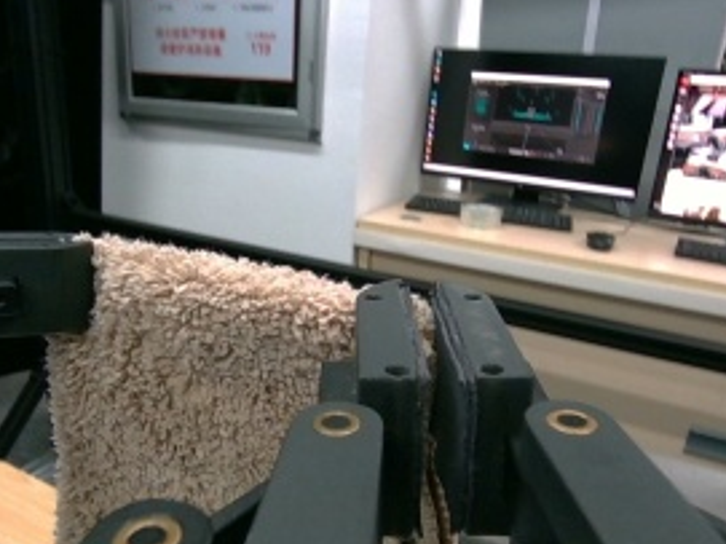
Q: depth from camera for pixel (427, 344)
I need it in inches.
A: approximately 4.0 inches
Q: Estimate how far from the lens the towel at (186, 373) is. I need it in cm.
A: approximately 14.7 centimeters
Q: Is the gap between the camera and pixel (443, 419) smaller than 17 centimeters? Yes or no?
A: yes
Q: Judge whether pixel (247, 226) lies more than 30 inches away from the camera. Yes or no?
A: yes
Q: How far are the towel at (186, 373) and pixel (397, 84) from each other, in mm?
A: approximately 1453 millimeters
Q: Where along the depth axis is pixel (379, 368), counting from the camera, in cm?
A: approximately 8.0 centimeters
